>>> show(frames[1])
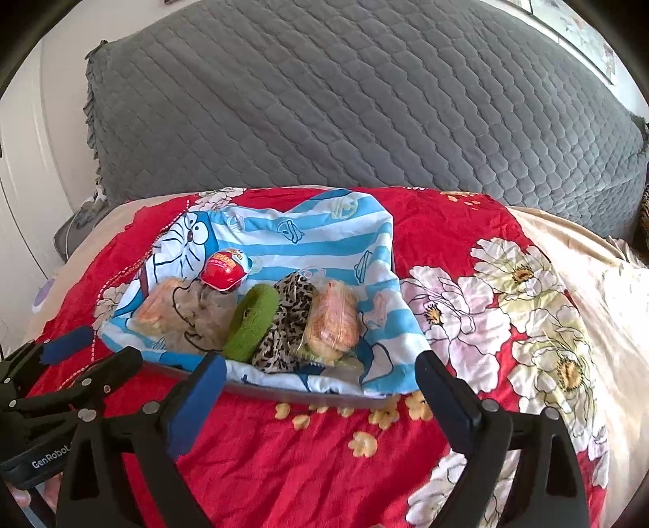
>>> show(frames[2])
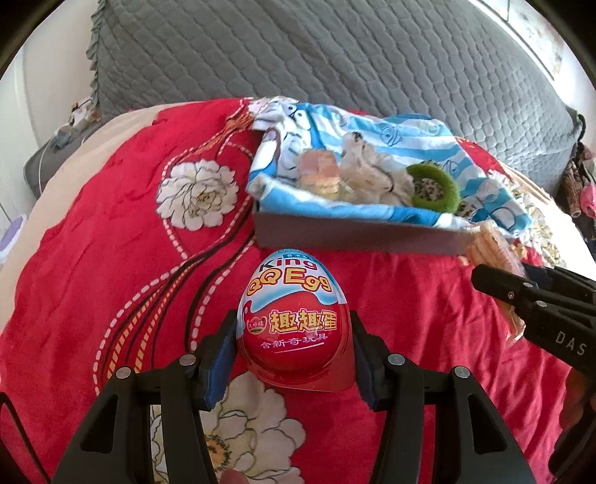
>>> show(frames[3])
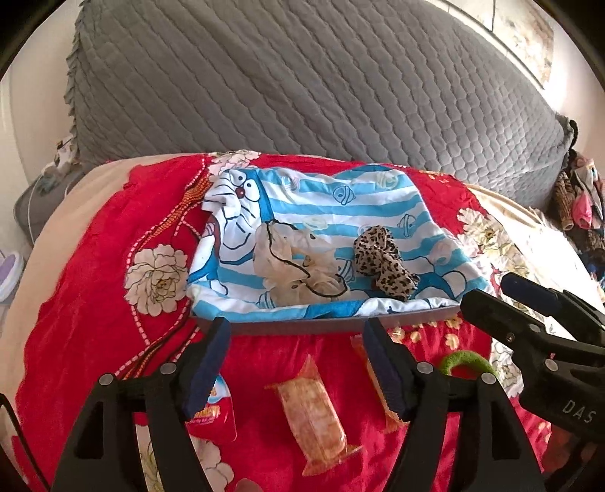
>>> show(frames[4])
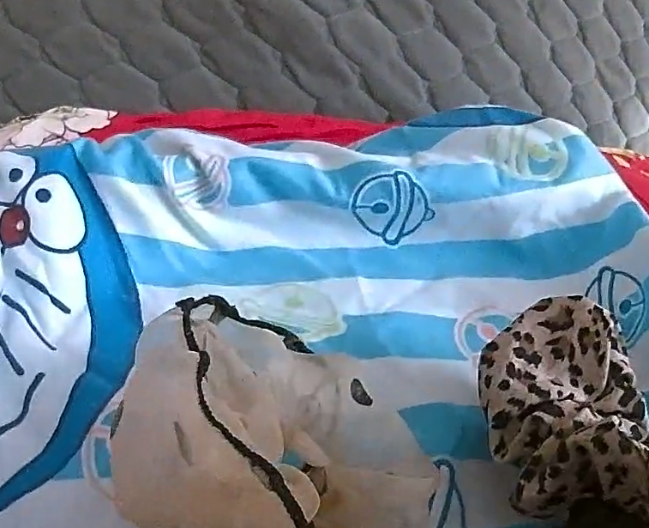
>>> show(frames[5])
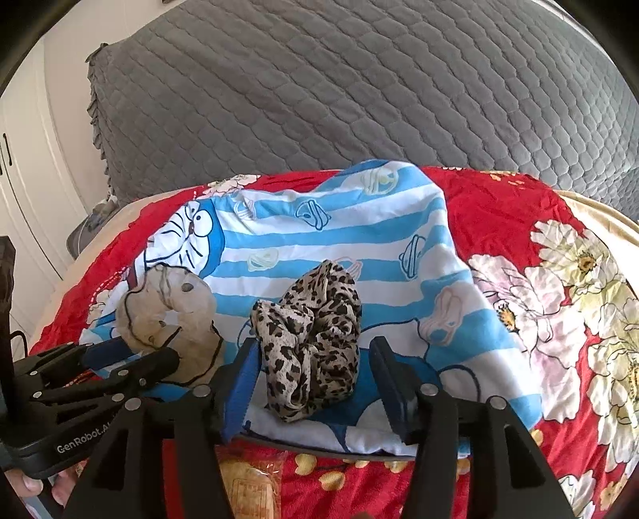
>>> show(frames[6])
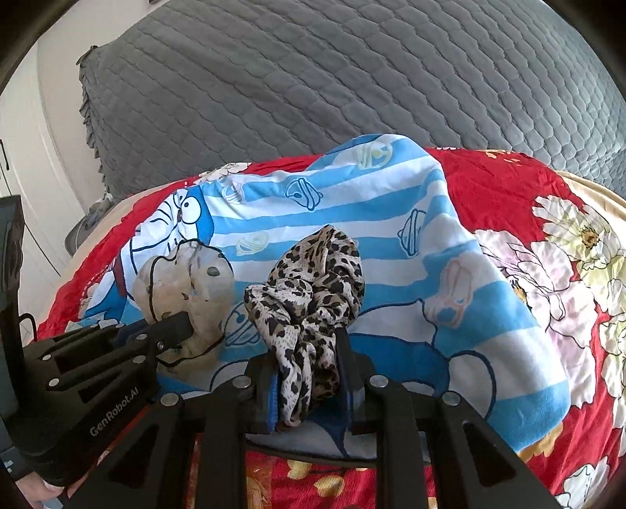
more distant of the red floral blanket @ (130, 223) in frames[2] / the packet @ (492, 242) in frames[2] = the red floral blanket
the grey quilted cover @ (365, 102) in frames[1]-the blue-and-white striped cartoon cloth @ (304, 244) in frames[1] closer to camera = the blue-and-white striped cartoon cloth
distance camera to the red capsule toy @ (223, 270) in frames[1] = 24.8 cm
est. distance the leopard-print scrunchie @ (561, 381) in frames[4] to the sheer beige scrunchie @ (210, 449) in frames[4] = 10.4 cm
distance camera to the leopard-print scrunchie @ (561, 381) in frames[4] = 14.1 cm
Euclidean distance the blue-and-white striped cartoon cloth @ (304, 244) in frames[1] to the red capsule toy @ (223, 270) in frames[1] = 11.1 cm
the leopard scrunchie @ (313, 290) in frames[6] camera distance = 12.1 cm
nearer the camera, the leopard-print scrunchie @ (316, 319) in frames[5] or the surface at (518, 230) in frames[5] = the leopard-print scrunchie @ (316, 319) in frames[5]
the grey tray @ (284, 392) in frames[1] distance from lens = 16.9 cm
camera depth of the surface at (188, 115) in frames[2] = 31.2 cm
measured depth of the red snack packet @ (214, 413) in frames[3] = 14.2 cm
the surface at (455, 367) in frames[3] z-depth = 19.6 cm
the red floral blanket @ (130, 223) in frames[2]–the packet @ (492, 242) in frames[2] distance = 29.0 cm
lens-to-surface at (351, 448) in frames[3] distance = 14.4 cm
